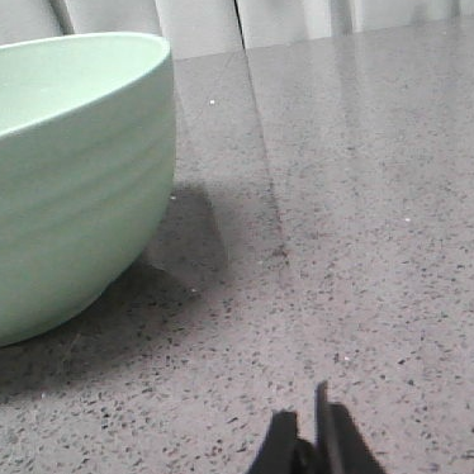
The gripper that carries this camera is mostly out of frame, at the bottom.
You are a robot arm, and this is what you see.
Is the gripper lined up with the bowl at pixel (38, 142) to within 3.9 cm? No.
